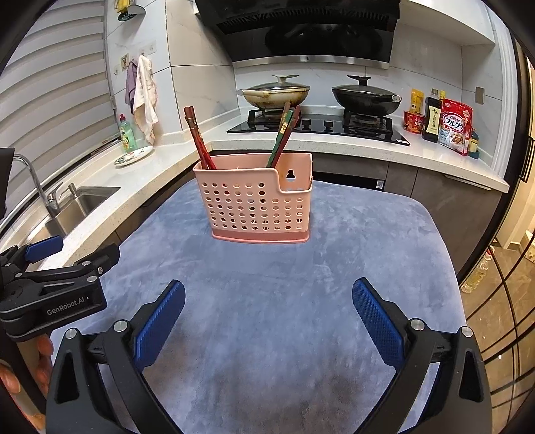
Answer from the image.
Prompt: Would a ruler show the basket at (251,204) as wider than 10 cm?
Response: yes

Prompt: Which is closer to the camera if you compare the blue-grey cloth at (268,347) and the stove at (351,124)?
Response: blue-grey cloth

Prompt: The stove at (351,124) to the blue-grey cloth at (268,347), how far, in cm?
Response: 91

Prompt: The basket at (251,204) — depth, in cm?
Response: 33

